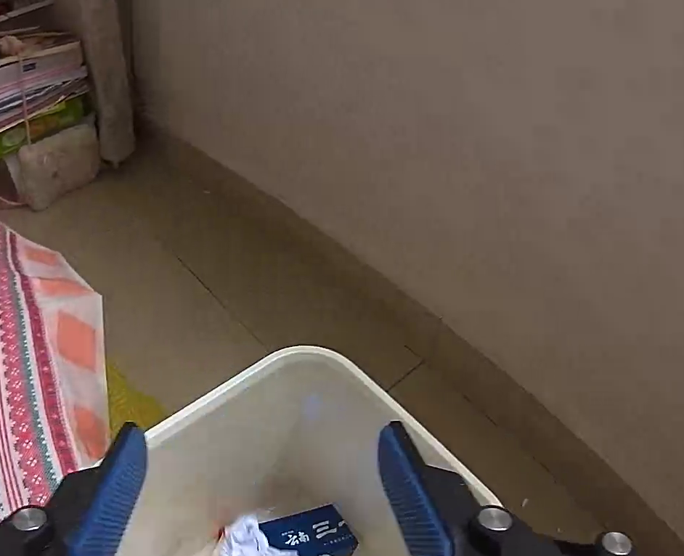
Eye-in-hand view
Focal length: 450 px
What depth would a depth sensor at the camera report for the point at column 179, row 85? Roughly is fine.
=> Roughly 84 centimetres
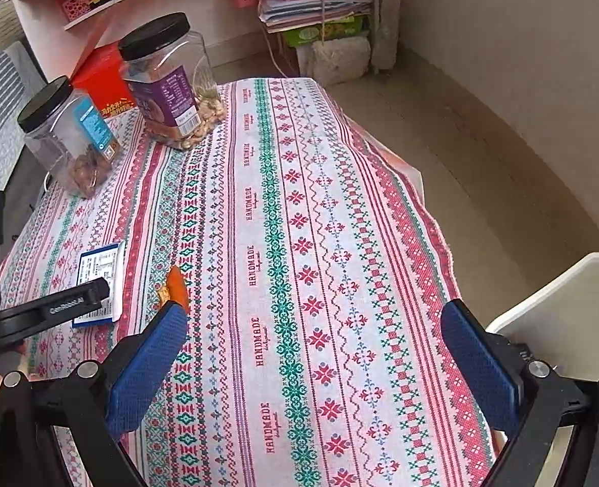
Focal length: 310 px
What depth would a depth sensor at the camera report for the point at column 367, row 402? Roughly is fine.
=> Roughly 21 centimetres
